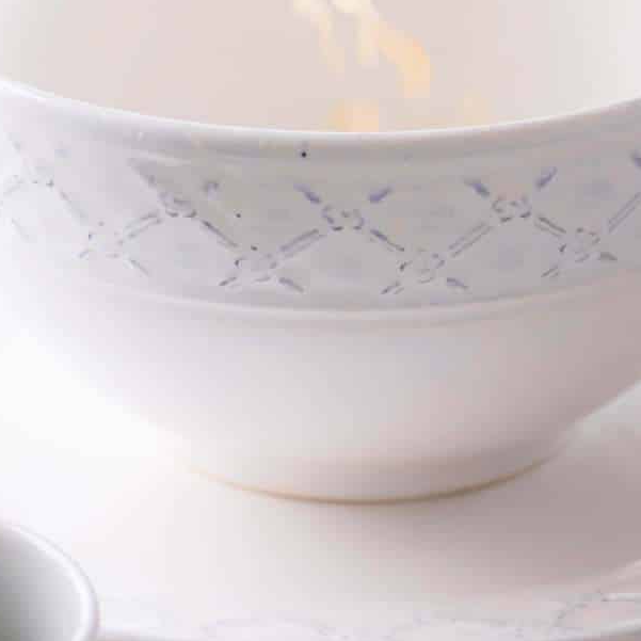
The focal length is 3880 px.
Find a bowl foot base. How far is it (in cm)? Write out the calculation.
Pixel: (375, 471)
Opposite edges: (199, 471), (560, 445)
Size in pixels = √((560 - 199)² + (471 - 445)²) = 362 px
Real size ≈ 5.6 cm
Distance = focal length × real size / size in pixels = 3880 × 5.6 / 362 = 60.0 cm
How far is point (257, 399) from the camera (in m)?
0.581
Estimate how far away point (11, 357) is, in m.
0.640
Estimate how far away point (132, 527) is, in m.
0.591
